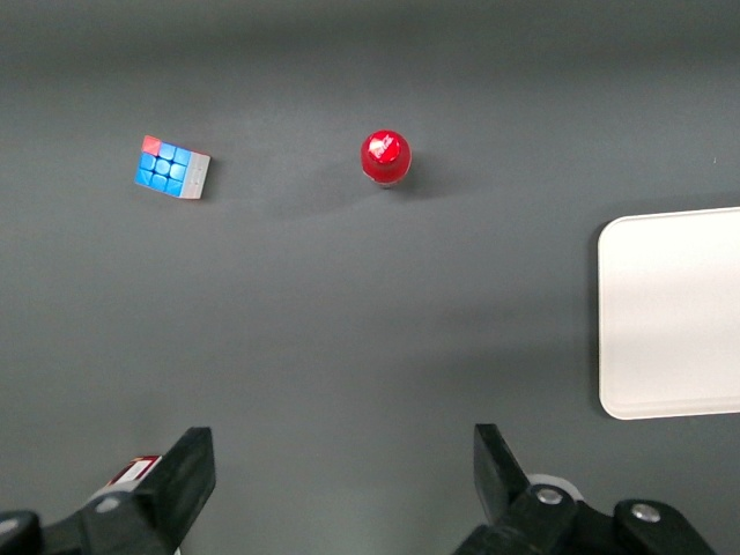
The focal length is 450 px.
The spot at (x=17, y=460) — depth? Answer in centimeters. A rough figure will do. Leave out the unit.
63

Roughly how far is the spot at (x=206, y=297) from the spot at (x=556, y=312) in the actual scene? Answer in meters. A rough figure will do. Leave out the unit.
0.46

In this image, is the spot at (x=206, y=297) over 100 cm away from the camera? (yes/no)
No

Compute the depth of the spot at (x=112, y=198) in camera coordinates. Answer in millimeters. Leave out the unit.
566

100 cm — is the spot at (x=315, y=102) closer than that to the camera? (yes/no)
Yes

